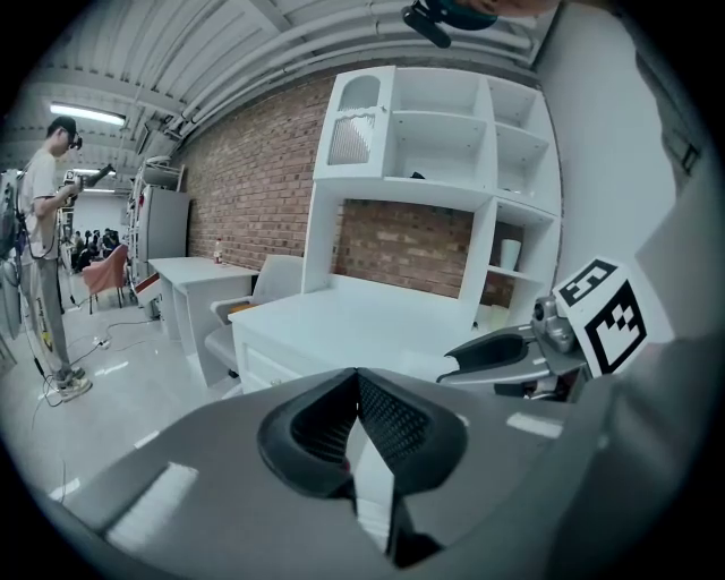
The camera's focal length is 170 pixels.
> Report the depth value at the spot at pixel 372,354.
14.9in.
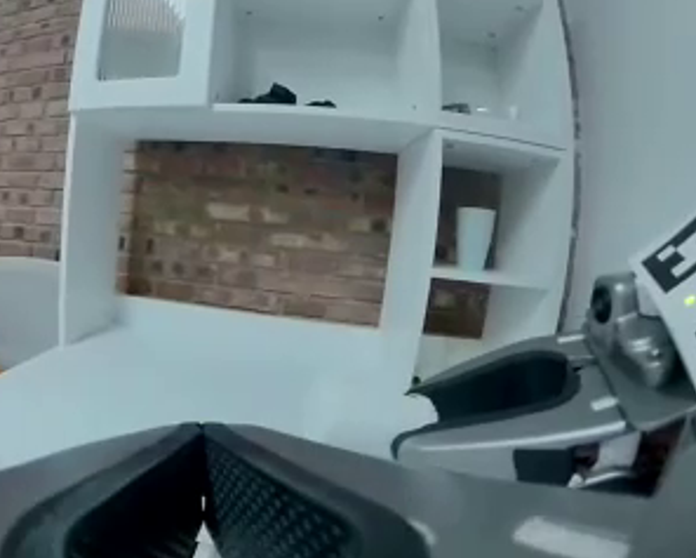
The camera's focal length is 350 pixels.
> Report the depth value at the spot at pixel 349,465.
3.4in.
